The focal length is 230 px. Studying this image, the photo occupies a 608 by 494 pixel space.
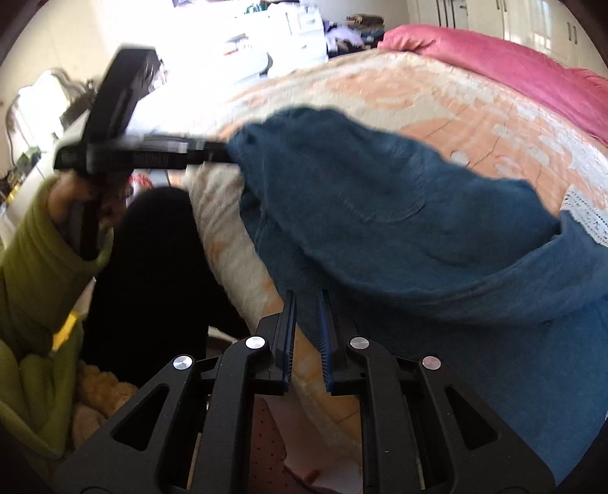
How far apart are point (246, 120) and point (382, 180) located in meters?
0.31

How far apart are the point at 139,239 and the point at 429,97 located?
50.0cm

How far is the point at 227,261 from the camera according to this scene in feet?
0.69

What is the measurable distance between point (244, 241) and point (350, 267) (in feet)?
0.36

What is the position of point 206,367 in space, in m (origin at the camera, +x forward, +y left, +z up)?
(0.069, 0.034, -0.044)

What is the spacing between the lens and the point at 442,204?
15.2cm

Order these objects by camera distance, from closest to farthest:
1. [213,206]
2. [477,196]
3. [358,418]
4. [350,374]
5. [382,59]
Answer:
1. [350,374]
2. [358,418]
3. [477,196]
4. [213,206]
5. [382,59]

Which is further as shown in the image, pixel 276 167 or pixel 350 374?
pixel 276 167

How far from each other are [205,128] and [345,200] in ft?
1.21

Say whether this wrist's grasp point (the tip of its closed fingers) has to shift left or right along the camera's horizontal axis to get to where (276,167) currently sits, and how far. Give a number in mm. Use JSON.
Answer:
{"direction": "left", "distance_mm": 23}

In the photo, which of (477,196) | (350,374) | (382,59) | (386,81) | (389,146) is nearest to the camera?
(350,374)

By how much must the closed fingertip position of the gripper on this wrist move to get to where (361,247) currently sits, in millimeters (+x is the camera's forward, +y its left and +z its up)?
(20, -36, 33)

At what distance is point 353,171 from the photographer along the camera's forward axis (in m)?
0.17

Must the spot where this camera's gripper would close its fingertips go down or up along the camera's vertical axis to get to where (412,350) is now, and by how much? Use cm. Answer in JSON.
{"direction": "down", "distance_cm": 2.8}

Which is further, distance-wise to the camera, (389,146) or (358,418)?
(389,146)

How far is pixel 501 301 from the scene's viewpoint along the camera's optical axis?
102 mm

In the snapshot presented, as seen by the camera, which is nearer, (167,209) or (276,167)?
(276,167)

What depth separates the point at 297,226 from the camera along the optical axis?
157 millimetres

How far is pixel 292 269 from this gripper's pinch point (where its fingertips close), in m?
0.03

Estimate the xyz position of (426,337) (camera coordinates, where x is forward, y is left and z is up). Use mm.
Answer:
(117, -73, -56)

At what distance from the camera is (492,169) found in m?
0.19

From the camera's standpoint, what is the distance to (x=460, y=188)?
155 millimetres

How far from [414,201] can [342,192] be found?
55 mm

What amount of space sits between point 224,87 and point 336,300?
139.2cm

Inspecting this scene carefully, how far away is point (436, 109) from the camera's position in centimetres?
28.6

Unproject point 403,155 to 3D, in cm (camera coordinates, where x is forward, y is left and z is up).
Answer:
(18.1, -8.7, 7.6)

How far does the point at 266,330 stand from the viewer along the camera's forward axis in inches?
3.45
